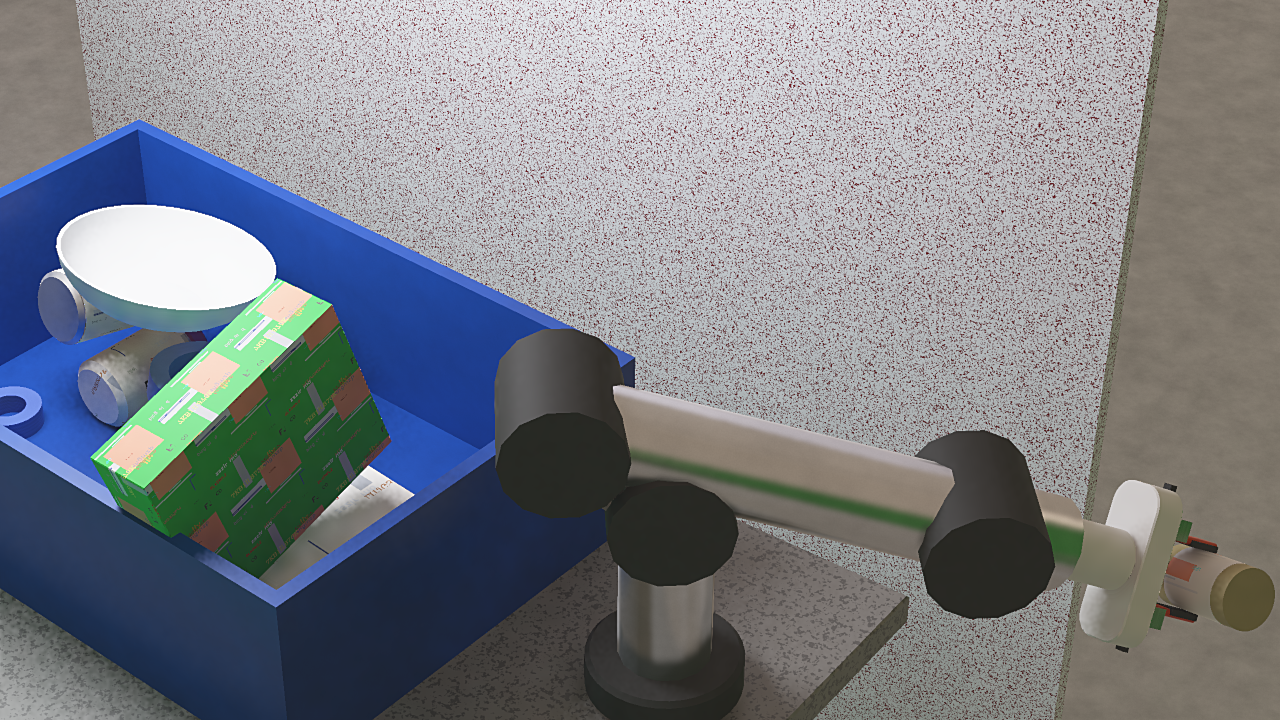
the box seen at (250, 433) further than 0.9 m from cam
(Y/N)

Y

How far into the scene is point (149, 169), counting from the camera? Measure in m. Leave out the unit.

2.29

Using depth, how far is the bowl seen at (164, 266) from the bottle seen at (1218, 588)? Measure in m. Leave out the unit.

0.95

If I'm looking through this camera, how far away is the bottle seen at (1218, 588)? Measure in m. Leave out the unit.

1.83

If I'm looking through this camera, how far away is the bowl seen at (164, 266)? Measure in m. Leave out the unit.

2.17

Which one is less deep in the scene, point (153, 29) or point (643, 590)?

point (643, 590)

